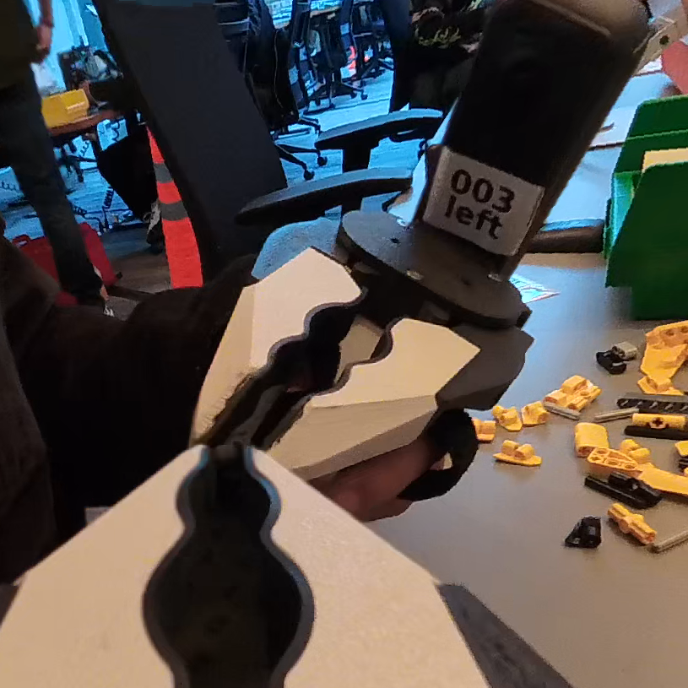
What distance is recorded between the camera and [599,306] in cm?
56.1

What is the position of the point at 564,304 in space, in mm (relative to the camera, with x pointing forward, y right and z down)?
(575, 161, -15)

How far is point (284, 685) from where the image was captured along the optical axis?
72 mm

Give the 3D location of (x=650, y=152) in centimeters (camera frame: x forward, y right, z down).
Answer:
(66.9, 24.2, -13.5)

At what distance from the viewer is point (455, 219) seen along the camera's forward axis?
28.5cm

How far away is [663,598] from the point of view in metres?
0.282

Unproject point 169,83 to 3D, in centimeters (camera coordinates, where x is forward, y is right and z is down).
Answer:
(115.2, -27.8, -36.6)

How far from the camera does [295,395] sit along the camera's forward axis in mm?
207

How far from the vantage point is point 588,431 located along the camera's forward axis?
392 mm

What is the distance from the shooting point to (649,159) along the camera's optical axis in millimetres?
661

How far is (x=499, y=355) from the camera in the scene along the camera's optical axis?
235 mm

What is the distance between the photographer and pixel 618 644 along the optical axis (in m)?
0.261
